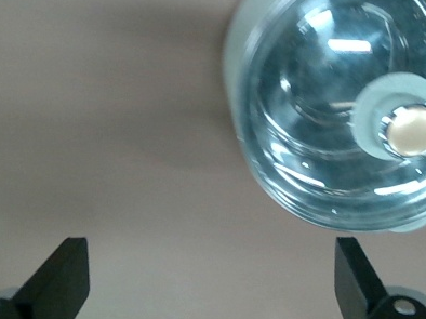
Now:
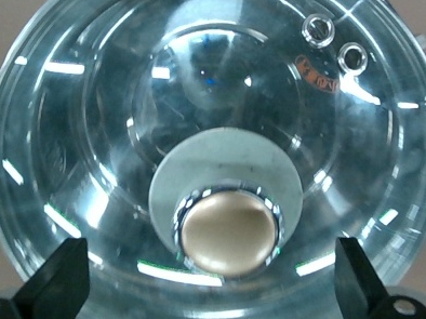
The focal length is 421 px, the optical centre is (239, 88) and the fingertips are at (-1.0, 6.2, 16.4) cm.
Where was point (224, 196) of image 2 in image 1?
[413, 108]
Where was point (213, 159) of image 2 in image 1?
[397, 90]
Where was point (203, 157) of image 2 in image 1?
[391, 89]
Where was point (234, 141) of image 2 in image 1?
[407, 78]
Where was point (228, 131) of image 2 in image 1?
[404, 73]
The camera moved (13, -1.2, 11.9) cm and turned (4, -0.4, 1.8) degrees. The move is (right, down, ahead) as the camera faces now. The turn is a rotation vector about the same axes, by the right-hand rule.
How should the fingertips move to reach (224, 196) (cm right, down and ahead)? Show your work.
Same point in image 1: (413, 108)
Lens distortion: small
With the camera's turn undone = (413, 108) rotated by (-4, 0.4, -1.8) degrees = (418, 132)
Shift in x = 418 - 224 = 194 px
Pixels from centre = 418 - 239 = 179 px
Depth = (focal length * move right - pixels from centre * move ahead) / shift = (421 * 13 - 179 * 11.9) / 194 = (5473 - 2130.1) / 194 = 3342.9 / 194 = 17.2 cm
Right of the camera = (x - centre x) * depth / focal length = (224 - 239) * 17.2 / 421 = -0.6 cm
Down from the camera = (y - centre y) * depth / focal length = (196 - 88) * 17.2 / 421 = 4.4 cm
Offset = (right, down, depth) - fingertips = (-0.6, 4.4, 17.2) - (-1.0, 6.2, 16.4) = (0.4, -1.8, 0.8) cm
Between the fingers? maybe
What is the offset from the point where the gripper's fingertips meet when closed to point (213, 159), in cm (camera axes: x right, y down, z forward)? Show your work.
Same point in image 1: (397, 90)
Lens distortion: small
With the camera's turn undone = (397, 90) rotated by (-4, 0.4, -1.8) degrees = (401, 114)
Shift in x = 401 - 213 = 188 px
Pixels from centre = 401 - 239 = 162 px
Depth = (focal length * move right - pixels from centre * move ahead) / shift = (421 * 13 - 162 * 11.9) / 188 = (5473 - 1927.8) / 188 = 3545.2 / 188 = 18.9 cm
Right of the camera = (x - centre x) * depth / focal length = (213 - 239) * 18.9 / 421 = -1.2 cm
Down from the camera = (y - centre y) * depth / focal length = (159 - 88) * 18.9 / 421 = 3.2 cm
Offset = (right, down, depth) - fingertips = (-1.2, 3.2, 18.9) - (-1.0, 6.2, 16.4) = (-0.2, -3.0, 2.5) cm
Between the fingers? no
